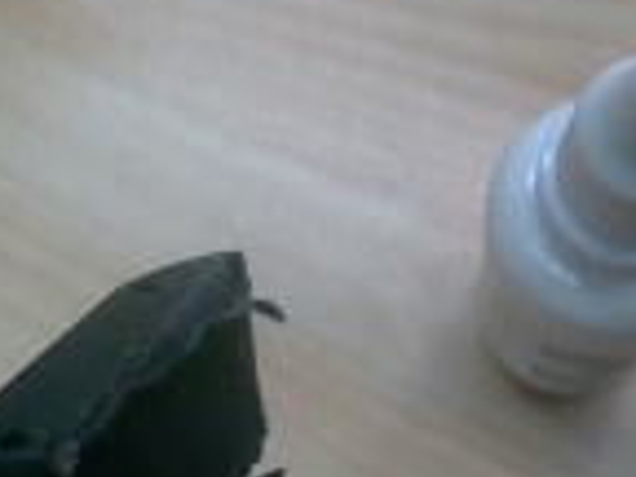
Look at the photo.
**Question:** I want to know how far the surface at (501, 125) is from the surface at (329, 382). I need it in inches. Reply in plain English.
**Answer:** Taking depth into account, the surface at (501, 125) and the surface at (329, 382) are 2.1 inches apart.

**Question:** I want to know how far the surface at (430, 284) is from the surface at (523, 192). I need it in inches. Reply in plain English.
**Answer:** Taking depth into account, the surface at (430, 284) and the surface at (523, 192) are 2.1 inches apart.

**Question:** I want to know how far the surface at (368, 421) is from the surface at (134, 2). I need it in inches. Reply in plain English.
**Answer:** Taking depth into account, the surface at (368, 421) and the surface at (134, 2) are 3.4 inches apart.

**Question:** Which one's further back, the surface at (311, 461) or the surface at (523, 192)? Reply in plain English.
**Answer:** In this photo, of the surface at (311, 461) and the surface at (523, 192), the more distant one is the surface at (311, 461).

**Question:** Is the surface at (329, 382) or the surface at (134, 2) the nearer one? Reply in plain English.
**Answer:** Of the surface at (329, 382) and the surface at (134, 2), the shallower in depth is the surface at (329, 382).

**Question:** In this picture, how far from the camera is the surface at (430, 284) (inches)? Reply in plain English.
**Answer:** The picture puts the surface at (430, 284) at a depth of 6.3 inches.

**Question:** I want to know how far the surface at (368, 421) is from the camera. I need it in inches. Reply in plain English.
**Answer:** The camera's distance to the surface at (368, 421) comes out to 6.1 inches.

